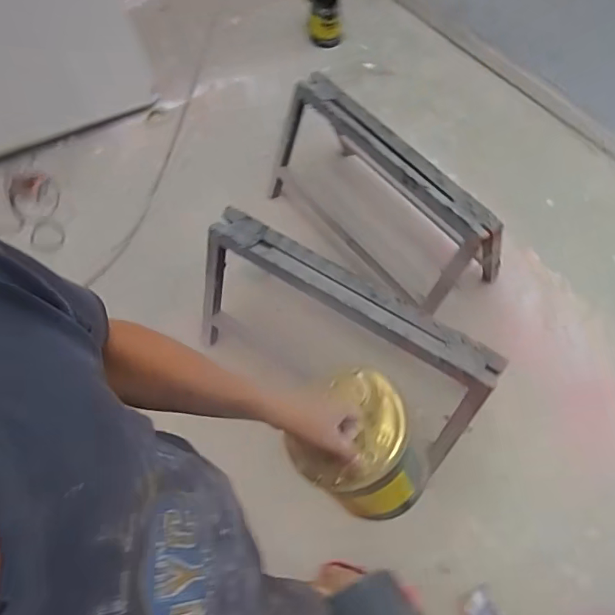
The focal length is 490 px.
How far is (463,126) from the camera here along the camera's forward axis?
215.9 centimetres

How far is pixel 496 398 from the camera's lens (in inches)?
56.31

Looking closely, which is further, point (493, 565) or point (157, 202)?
point (157, 202)

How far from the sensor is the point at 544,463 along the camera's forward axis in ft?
4.473

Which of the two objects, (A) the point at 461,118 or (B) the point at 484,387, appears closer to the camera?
(B) the point at 484,387

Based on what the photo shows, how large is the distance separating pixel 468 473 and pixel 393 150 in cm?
97.1

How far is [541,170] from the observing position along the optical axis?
1.948 metres

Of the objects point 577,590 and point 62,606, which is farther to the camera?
point 577,590

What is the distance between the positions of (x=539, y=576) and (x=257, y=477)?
785 mm

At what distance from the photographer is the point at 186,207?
2.022 m

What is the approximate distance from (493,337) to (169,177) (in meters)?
1.570

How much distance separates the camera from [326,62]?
2412 mm

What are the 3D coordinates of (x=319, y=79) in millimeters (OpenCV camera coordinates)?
(42, -759, 1626)

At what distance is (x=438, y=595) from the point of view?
123.4 cm

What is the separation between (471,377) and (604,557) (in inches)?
25.38

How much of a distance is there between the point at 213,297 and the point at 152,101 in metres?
1.279

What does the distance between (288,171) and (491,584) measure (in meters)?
1.449

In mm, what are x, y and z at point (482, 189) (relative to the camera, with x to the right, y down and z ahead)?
(701, -474, 1954)

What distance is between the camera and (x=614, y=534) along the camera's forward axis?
4.135 ft

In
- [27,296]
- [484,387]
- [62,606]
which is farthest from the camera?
[484,387]

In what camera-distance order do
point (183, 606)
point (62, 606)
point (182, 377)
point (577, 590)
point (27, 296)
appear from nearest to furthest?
point (62, 606)
point (27, 296)
point (183, 606)
point (182, 377)
point (577, 590)

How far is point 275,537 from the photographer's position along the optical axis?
4.422ft

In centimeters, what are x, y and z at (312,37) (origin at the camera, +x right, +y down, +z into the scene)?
(2.3, -136.1, 246.0)
